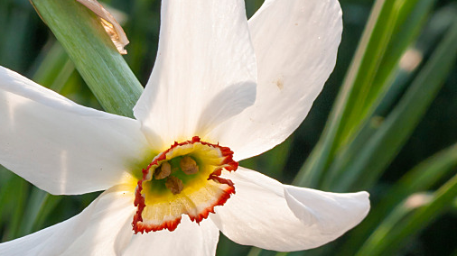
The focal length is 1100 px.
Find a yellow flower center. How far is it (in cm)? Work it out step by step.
Location: (182, 185)
Edge pixels: (133, 222), (230, 150)
Apparent size = sqrt((230 - 133)^2 + (222 - 150)^2) = 121 px
Physical size ≈ 1.7 cm
Distance from the camera = focal length * physical size / apparent size = 1100 * 1.7 / 121 = 15.5 cm
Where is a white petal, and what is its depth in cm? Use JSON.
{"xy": [24, 122], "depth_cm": 13.5}
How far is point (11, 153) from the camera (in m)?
0.137
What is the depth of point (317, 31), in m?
0.139
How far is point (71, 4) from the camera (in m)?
0.149
